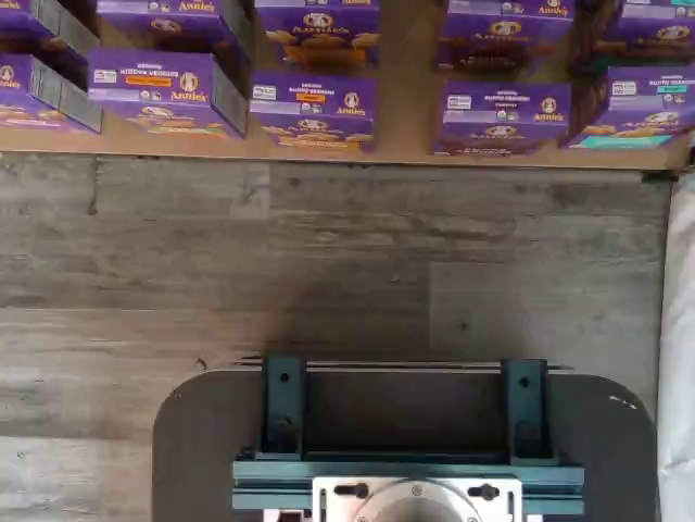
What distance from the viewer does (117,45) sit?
922mm

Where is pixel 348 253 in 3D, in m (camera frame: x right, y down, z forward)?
(-0.013, -0.029, 1.000)

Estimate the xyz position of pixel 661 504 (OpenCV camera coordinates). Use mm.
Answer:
(454, 343, 982)

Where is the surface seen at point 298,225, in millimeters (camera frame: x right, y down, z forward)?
(-90, -72, 1002)

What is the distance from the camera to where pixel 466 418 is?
2.199 feet

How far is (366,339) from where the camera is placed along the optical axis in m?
1.00

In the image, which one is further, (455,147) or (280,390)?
(455,147)

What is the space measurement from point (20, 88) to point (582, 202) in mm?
764

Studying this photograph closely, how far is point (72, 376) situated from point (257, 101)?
0.56 metres

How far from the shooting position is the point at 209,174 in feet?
3.30

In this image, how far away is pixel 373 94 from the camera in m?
0.72

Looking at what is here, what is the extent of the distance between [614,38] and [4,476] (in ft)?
3.49

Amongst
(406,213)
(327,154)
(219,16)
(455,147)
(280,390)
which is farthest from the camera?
(406,213)

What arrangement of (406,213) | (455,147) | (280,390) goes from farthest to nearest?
(406,213), (455,147), (280,390)

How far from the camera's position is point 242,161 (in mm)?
1002

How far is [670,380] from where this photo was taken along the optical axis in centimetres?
95.6

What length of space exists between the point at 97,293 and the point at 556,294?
702 mm

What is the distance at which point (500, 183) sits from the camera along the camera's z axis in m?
0.99

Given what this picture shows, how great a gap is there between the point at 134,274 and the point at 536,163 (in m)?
0.62

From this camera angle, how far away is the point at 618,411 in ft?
2.17

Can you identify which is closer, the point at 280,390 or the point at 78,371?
the point at 280,390

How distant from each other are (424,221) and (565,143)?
230 millimetres
